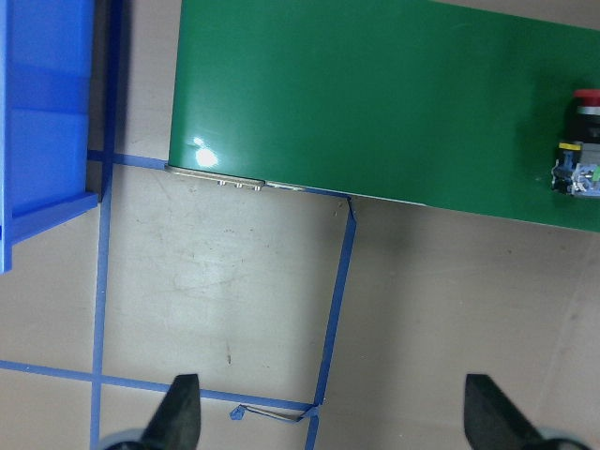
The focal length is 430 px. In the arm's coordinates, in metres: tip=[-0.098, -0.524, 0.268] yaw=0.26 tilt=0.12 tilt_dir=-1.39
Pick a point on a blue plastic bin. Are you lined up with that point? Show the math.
Blue plastic bin: at (44, 33)
Spot straight below the gripper: (317, 223)
Offset right in the image ≈ -0.198 m
Offset up in the image ≈ 0.161 m
Image right, in the arm's axes = (cos(yaw), sin(yaw)) = (cos(0.26), sin(0.26)) = (0.966, 0.257)
Image up, in the arm's axes = (-sin(yaw), cos(yaw)) = (-0.257, 0.966)
Move = offset right · image right + offset up · image up = -0.198 · (0.966, 0.257) + 0.161 · (-0.257, 0.966) = (-0.233, 0.105) m
New position = tip + move = (-0.098, -0.524) + (-0.233, 0.105) = (-0.331, -0.419) m
Length of the move = √((-0.233)² + 0.105²) = 0.256 m
Lined up (within 0.02 m)? 0.256 ≥ 0.02, so no
